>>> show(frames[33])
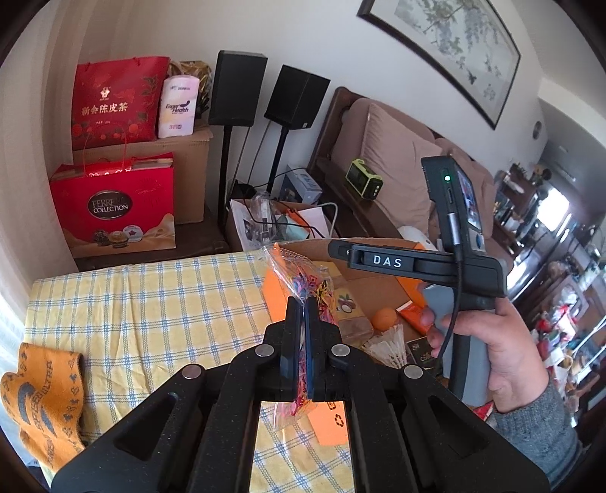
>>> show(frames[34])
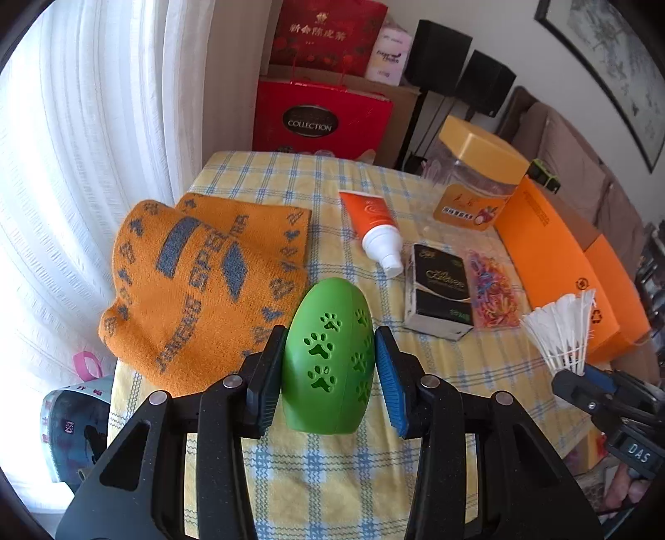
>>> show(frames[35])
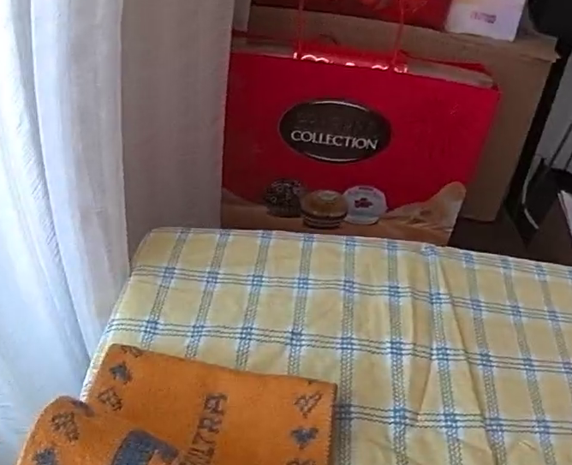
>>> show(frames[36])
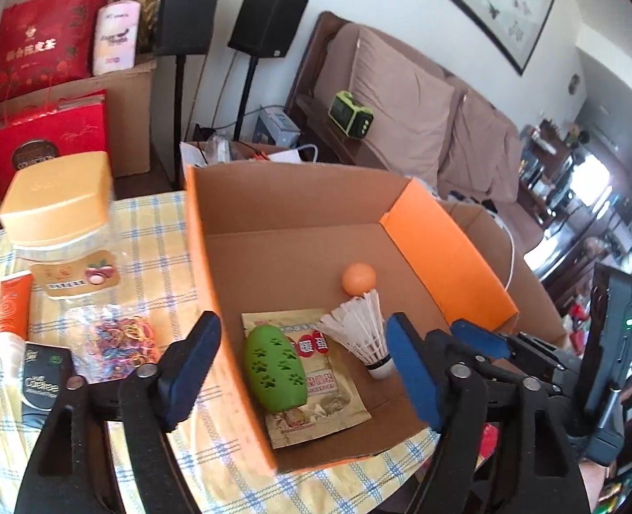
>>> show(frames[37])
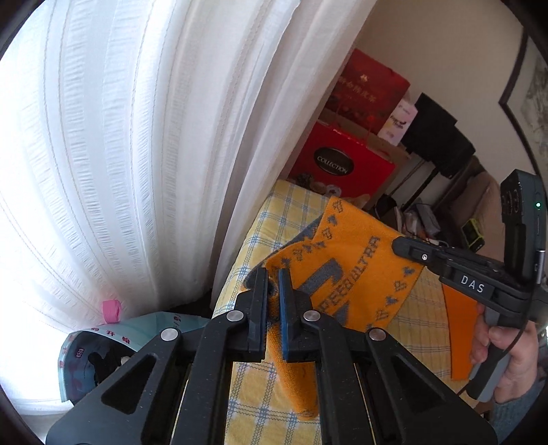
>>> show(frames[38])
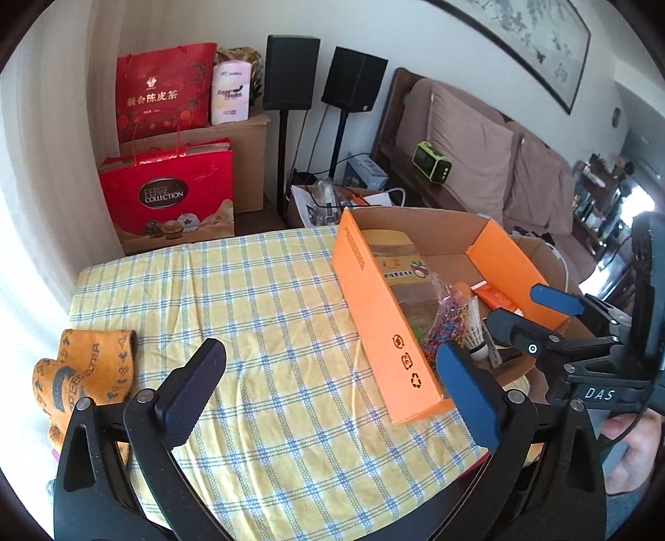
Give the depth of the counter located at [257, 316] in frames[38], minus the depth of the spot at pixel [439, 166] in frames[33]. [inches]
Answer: 5.4
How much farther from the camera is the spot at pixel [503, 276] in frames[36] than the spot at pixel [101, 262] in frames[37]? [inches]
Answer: 10.5
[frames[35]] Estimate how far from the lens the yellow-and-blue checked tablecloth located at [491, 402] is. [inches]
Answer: 10.7
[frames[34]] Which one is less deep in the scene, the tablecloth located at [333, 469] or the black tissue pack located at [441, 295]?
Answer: tablecloth
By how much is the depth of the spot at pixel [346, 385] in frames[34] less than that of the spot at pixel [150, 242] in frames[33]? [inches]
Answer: 16.5
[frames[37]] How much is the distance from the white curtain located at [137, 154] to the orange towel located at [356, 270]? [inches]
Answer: 9.7
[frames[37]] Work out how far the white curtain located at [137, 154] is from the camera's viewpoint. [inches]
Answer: 6.9
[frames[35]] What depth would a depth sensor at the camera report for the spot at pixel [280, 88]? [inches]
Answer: 21.2
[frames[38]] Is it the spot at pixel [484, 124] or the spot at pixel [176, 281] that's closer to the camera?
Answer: spot at pixel [176, 281]
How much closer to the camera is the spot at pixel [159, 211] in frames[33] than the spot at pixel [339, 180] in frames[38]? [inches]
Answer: 26.6
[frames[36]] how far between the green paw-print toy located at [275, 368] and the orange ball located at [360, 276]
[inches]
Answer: 5.3
